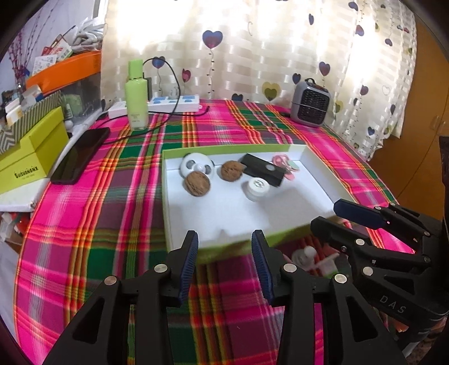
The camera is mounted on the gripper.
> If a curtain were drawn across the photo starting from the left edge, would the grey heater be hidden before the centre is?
no
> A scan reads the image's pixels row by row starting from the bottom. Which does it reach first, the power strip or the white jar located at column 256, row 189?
the white jar
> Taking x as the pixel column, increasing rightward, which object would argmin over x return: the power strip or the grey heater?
the power strip
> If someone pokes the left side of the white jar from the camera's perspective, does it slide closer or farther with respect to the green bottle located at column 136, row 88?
farther
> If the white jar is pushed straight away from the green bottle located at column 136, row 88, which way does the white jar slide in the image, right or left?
right
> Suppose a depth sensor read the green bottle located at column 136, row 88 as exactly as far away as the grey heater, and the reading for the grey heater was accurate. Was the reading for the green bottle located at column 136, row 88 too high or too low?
too high
